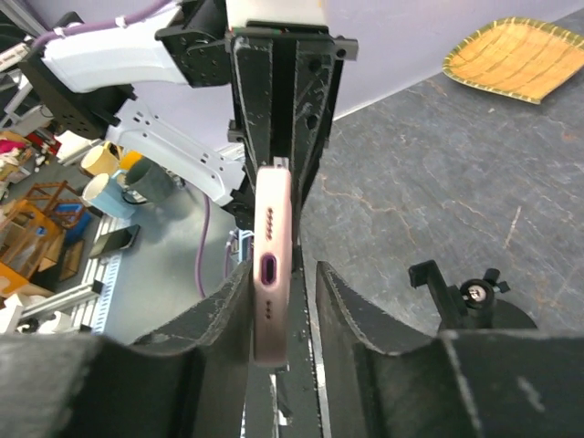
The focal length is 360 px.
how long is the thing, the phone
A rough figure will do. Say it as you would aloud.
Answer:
seven centimetres
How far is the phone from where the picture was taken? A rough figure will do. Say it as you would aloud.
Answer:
twelve centimetres
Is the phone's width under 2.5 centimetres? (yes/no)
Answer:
yes
